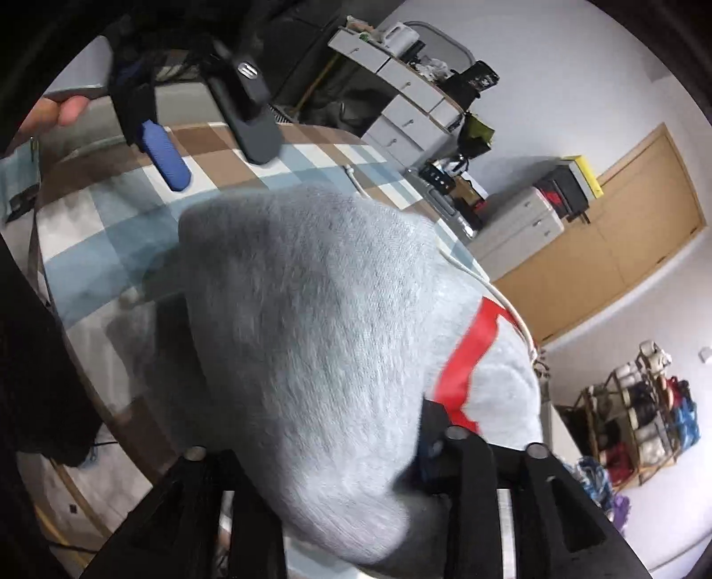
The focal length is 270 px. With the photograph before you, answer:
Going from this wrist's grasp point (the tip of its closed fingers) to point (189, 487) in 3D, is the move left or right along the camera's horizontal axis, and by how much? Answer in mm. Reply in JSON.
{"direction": "left", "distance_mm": 49}

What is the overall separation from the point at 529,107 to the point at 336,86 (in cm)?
129.7

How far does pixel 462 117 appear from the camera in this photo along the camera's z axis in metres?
1.140

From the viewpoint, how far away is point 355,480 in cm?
6.3

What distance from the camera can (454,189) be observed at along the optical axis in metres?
1.167

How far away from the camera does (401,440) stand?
71 millimetres

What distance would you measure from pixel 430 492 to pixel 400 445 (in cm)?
2.1

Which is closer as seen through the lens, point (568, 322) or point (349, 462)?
point (349, 462)

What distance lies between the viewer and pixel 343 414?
0.064 meters

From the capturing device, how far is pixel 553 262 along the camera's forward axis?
5.406 feet

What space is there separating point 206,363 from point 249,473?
0.117ft

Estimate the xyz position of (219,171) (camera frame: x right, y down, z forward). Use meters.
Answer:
(-0.172, -0.164, 0.259)

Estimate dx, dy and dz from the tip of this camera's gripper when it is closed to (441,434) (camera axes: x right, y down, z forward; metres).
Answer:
(0.023, 0.003, -0.052)

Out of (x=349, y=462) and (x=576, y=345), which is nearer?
(x=349, y=462)

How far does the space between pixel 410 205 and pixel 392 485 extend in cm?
53.1

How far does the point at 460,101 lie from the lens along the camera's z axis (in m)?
1.073

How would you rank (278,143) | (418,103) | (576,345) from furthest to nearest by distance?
(576,345) > (418,103) > (278,143)

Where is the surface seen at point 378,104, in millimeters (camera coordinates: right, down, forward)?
(89, -1340, 1416)

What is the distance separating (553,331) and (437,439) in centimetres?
242.2

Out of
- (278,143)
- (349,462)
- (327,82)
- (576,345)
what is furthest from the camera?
(576,345)

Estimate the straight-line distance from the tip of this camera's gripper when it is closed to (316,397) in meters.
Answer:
0.068

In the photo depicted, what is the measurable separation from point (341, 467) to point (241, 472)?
0.030 meters

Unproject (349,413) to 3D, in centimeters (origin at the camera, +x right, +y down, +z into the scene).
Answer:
(-0.4, 2.6, 6.4)

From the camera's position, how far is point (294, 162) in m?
0.357

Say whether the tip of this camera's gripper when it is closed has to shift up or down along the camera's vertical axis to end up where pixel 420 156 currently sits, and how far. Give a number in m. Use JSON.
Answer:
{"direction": "up", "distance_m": 0.852}

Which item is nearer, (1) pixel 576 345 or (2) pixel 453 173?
(2) pixel 453 173

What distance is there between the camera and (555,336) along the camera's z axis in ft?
6.285
